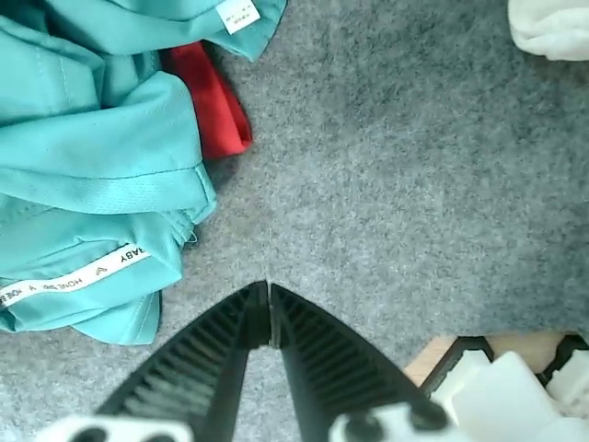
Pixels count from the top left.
Quick one: depth of the surface at 202,112 in millimeters? Return JSON.

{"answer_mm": 185}

So how far away from us is the surface at 480,249 in this picture in millimeters? Return JSON.

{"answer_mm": 206}

Identify whichever of the surface at 483,339 and the surface at 279,29 lies farther from the camera. Return JSON.

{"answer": "surface at 483,339"}

camera to the surface at 418,182 distance pls
[millimeters] Return JSON.

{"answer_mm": 199}

Checking: how far is the surface at 530,230 from my camera right now in millimeters? Return JSON.

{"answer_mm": 202}

How far is the surface at 480,318 from me, looking through this camera in millimeters? Return JSON.

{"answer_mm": 216}

